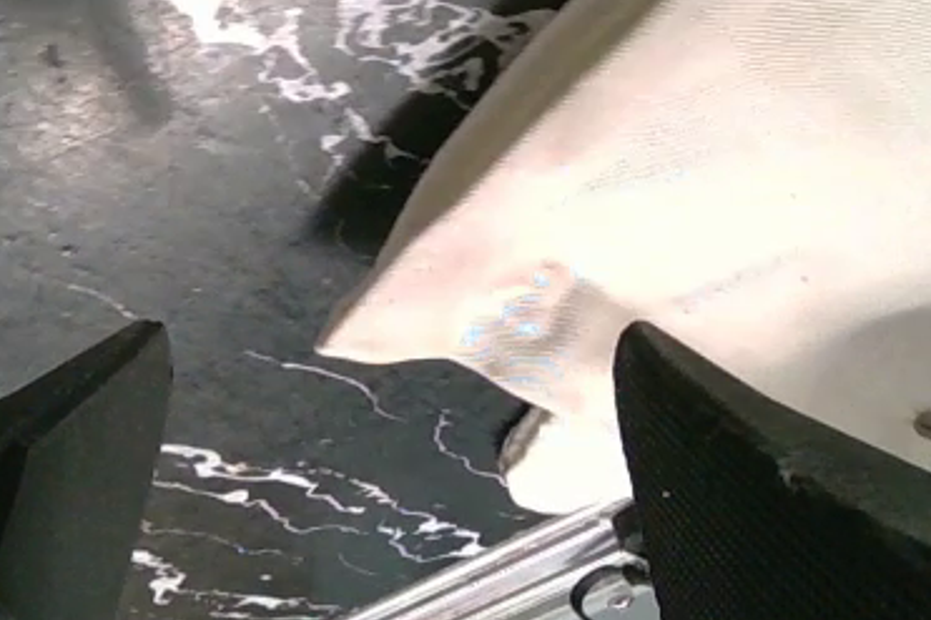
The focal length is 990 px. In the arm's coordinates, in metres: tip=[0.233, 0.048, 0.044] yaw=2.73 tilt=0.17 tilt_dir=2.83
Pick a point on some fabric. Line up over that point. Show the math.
Fabric: at (851, 111)
Spot straight below the gripper: (363, 180)
Error right in the picture ≈ 0.079 m
Error up in the picture ≈ 0.016 m
Picture right, in the arm's axes = (cos(yaw), sin(yaw)) = (cos(2.73), sin(2.73)) = (-0.916, 0.400)
Picture up, in the arm's axes = (-sin(yaw), cos(yaw)) = (-0.400, -0.916)
Move = error right · picture right + error up · picture up = 0.079 · (-0.916, 0.400) + 0.016 · (-0.400, -0.916) = (-0.079, 0.017) m
Target = tip + move = (0.233, 0.048) + (-0.079, 0.017) = (0.154, 0.065) m
Distance to move = √((-0.079)² + 0.017²) = 0.081 m
Lined up before moving (within 0.02 m)? 0.081 ≥ 0.02, so no
